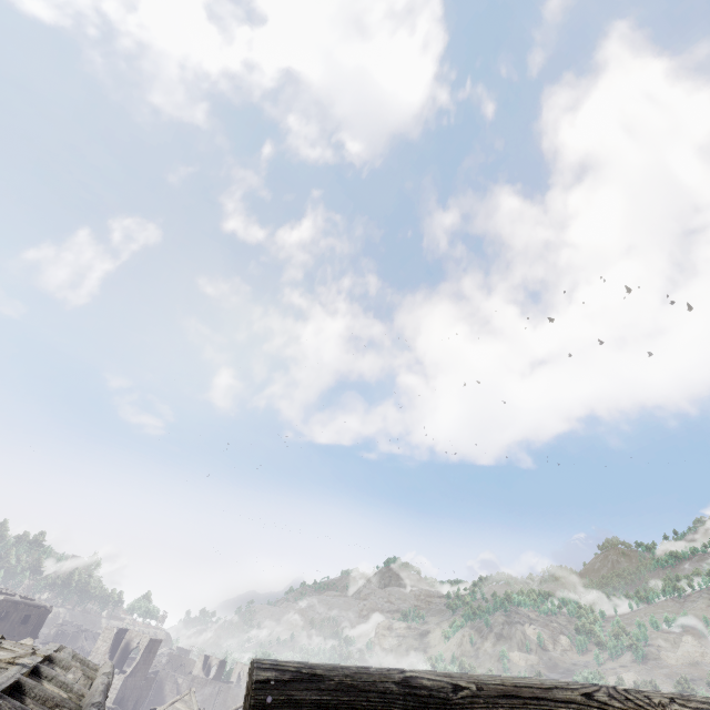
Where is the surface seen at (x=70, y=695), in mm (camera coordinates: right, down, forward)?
(-8178, 9773, 10203)

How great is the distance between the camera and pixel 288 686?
2.38m

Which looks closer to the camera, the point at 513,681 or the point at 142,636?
the point at 513,681

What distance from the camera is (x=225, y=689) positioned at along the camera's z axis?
73438 mm

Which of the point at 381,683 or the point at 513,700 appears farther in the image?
the point at 513,700

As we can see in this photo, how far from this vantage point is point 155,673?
6675cm

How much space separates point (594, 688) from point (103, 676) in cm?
1540

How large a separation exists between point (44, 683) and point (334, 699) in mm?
13612

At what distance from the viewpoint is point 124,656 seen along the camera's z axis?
51.0m

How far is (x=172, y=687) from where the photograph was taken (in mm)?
66500

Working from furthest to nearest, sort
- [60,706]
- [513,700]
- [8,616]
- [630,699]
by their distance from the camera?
[8,616] > [60,706] > [630,699] > [513,700]

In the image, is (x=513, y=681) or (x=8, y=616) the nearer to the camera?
(x=513, y=681)

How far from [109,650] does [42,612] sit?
35.3ft

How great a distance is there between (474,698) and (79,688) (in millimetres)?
14030

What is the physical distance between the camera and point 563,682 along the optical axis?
10.1 feet

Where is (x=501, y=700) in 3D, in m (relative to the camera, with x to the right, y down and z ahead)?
(1.13, 2.66, 2.74)

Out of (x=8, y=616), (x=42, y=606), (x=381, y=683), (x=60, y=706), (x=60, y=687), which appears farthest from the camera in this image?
(x=42, y=606)

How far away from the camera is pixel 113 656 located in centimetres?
5069

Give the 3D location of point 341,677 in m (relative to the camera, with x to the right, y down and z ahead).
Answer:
(-0.10, 2.29, 2.52)

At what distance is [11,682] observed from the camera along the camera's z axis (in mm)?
8086

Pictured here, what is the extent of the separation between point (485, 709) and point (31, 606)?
58622mm

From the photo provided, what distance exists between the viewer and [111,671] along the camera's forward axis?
12.4 metres

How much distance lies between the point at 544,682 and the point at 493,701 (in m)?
0.64
